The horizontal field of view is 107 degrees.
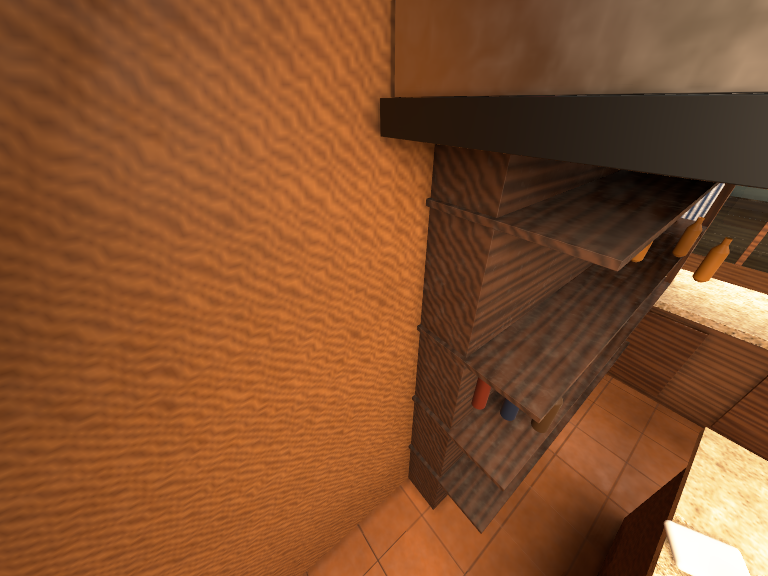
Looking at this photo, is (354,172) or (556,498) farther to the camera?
(556,498)

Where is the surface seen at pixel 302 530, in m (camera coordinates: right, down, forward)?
(-0.403, 1.200, 1.405)

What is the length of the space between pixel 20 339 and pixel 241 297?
0.344m

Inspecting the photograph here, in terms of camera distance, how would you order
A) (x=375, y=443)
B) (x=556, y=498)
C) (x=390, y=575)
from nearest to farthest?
(x=375, y=443) < (x=390, y=575) < (x=556, y=498)

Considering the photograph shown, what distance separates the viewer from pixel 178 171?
0.508m

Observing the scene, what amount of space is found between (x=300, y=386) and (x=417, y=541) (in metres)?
1.576

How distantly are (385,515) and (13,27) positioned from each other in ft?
7.976

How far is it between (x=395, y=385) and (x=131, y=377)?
986 mm

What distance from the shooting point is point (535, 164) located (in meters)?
0.775

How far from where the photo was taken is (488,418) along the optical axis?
4.611 ft

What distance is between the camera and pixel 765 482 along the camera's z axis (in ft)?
3.883

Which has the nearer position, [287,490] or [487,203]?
[487,203]

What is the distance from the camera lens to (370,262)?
897 mm

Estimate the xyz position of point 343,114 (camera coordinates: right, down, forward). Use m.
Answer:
(-0.092, -0.394, 0.644)

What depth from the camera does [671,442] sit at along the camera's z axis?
2.254m

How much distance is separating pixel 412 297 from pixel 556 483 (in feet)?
6.489

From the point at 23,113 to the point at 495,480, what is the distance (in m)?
1.614

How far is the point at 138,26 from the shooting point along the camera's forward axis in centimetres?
41.0

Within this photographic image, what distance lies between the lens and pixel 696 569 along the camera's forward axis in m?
0.945

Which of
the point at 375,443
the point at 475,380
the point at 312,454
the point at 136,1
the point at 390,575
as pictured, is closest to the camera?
the point at 136,1

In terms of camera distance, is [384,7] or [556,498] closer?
[384,7]

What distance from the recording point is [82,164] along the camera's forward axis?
0.434 m

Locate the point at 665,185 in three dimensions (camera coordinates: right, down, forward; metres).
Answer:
(1.018, -0.371, 1.026)
